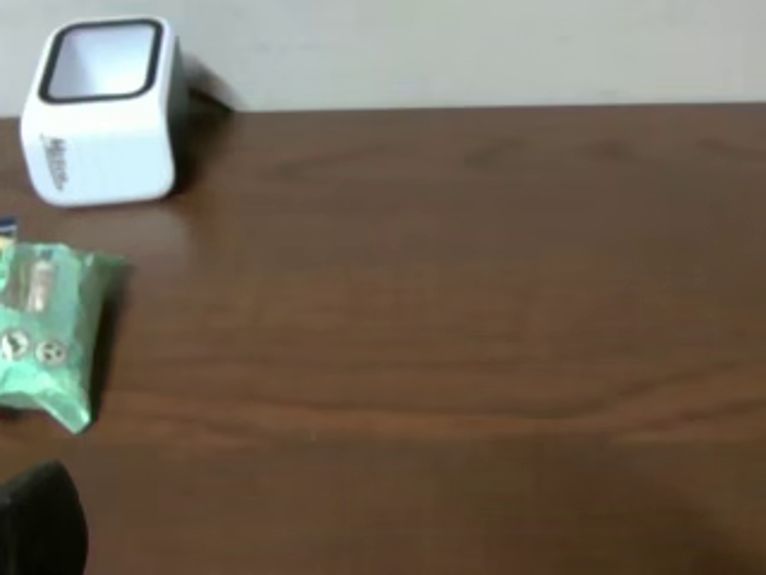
Does the green packet lie closer than 20 cm to the tips of the claw?
A) No B) Yes
-> A) No
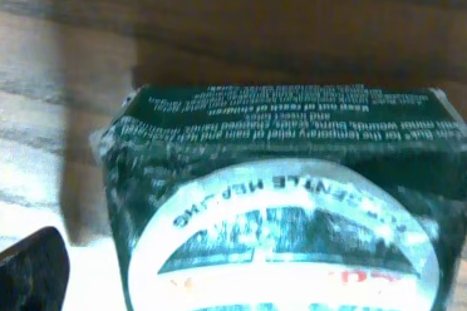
Does the dark green Zam-Buk box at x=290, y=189 lie closer than 7.1 cm to the tips of the claw?
A) Yes B) No
-> A) Yes
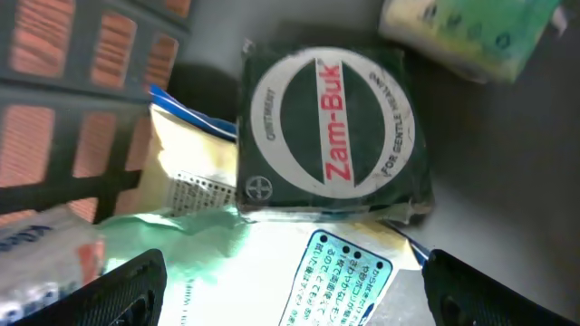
Does the green packet at x=331, y=279 lie closer than 7 cm to the tips of the claw?
A) No B) Yes
-> B) Yes
